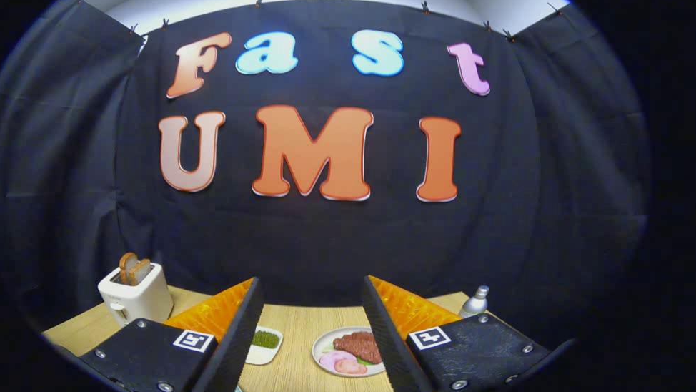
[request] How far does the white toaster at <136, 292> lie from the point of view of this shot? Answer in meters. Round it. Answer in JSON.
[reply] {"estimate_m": 0.30}
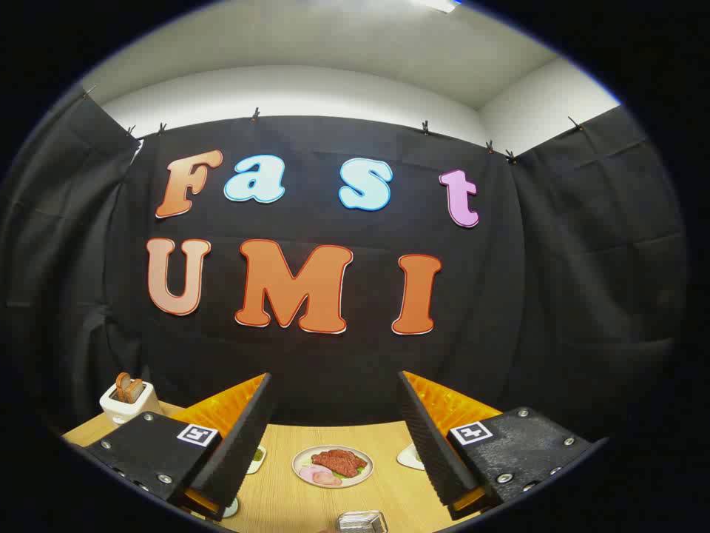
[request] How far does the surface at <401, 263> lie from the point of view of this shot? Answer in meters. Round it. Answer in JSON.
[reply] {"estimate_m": 0.81}
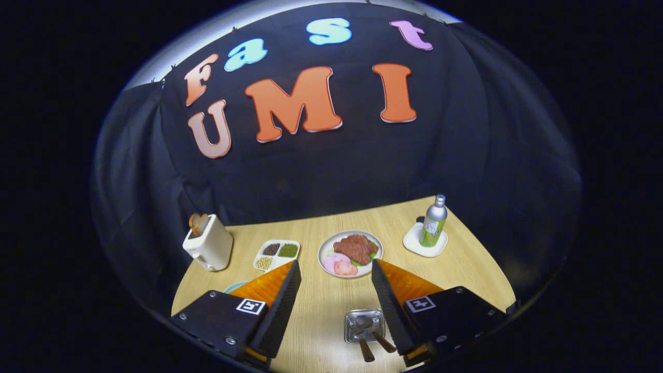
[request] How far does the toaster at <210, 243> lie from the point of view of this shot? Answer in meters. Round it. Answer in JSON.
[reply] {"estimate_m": 0.45}
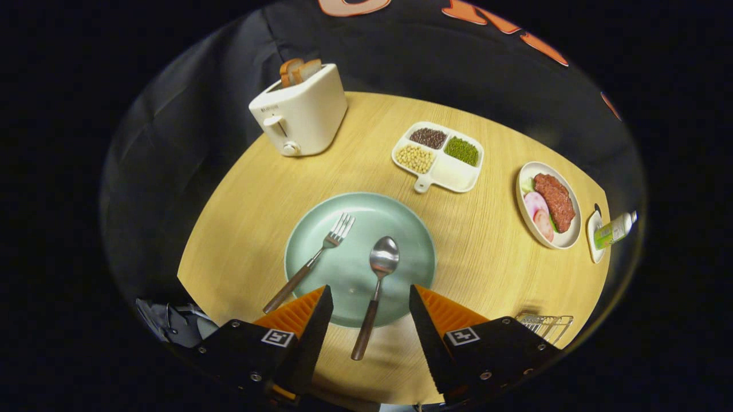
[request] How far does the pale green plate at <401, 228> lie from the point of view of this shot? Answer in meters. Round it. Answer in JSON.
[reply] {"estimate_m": 0.27}
